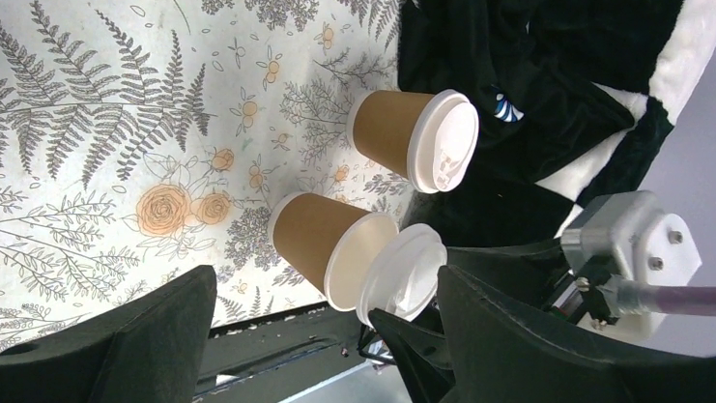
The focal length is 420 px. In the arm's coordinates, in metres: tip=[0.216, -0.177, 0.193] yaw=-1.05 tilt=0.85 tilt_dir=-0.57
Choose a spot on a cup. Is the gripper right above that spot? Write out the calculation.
Cup: at (413, 129)
Spot straight below the gripper: (123, 143)
Gap right in the image ≈ 0.192 m
Gap up in the image ≈ -0.015 m (measured in the arm's xy plane; from this camera angle, the point appears above the landing spot)
Image right, in the arm's axes = (cos(yaw), sin(yaw)) = (cos(-1.05), sin(-1.05)) = (0.498, -0.867)
Image up, in the arm's axes = (-sin(yaw), cos(yaw)) = (0.867, 0.498)
Move = gap right × image right + gap up × image up = 0.192 × (0.498, -0.867) + (-0.015) × (0.867, 0.498) = (0.083, -0.174) m
Goal = tip + move = (0.216, -0.177) + (0.083, -0.174) = (0.299, -0.351) m
Distance to move = √(0.083² + (-0.174)²) = 0.193 m
Lined up (within 0.02 m)? 0.193 ≥ 0.02, so no
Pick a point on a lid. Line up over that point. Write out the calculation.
Lid: at (399, 288)
Spot straight below the gripper: (123, 143)
Gap right in the image ≈ 0.113 m
Gap up in the image ≈ -0.102 m
Image right, in the arm's axes = (cos(yaw), sin(yaw)) = (cos(-1.05), sin(-1.05)) = (0.498, -0.867)
Image up, in the arm's axes = (-sin(yaw), cos(yaw)) = (0.867, 0.498)
Move = gap right × image right + gap up × image up = 0.113 × (0.498, -0.867) + (-0.102) × (0.867, 0.498) = (-0.032, -0.149) m
Goal = tip + move = (0.216, -0.177) + (-0.032, -0.149) = (0.184, -0.326) m
Distance to move = √((-0.032)² + (-0.149)²) = 0.152 m
Lined up already (within 0.02 m)? 0.152 ≥ 0.02, so no
